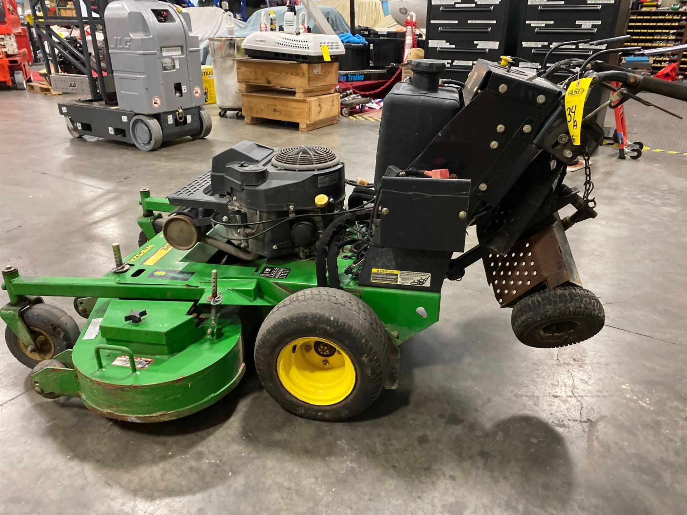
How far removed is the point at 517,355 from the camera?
2607mm

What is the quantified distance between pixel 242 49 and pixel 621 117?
510 cm

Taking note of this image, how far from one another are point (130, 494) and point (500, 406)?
1.49 meters

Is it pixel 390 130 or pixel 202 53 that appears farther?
pixel 202 53

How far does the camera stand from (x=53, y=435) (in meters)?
2.05

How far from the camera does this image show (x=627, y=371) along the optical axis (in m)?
2.48

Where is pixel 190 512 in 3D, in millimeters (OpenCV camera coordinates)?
(-509, 850, 1741)

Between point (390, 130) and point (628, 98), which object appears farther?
point (390, 130)

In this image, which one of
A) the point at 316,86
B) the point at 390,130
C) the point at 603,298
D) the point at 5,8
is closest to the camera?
the point at 390,130

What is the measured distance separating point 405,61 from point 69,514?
824 cm

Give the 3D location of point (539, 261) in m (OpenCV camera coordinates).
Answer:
(0.76, 0.01, 2.04)

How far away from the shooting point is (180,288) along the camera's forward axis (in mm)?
2268

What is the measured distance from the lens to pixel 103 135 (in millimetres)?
6250

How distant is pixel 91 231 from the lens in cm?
381

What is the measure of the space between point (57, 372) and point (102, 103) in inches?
206

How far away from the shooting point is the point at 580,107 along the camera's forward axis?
1.58 m

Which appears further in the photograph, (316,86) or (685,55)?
(685,55)

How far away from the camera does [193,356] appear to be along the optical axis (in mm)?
2066

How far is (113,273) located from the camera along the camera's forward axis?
2.38m

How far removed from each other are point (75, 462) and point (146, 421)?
0.29 meters

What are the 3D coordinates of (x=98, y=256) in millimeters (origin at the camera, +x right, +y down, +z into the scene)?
(-1609, -8, 3430)

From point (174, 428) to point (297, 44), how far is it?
5546mm

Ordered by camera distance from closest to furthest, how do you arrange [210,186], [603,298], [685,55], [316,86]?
1. [210,186]
2. [603,298]
3. [316,86]
4. [685,55]
